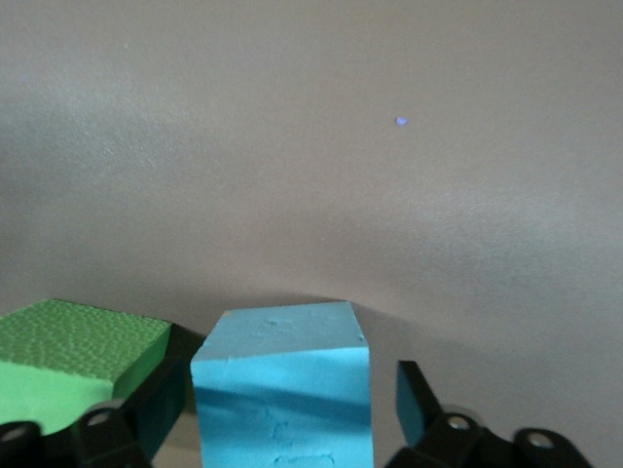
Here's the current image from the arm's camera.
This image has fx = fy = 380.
Q1. Find a green block and give the pixel.
A1. (68, 356)

Q2. Find the light blue block. Give the pixel, then the depth in centimeters.
A2. (283, 391), 13 cm

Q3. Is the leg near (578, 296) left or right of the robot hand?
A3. I can't answer that: there isn't a leg in the photo.

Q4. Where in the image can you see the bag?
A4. The camera can't see the bag from here.

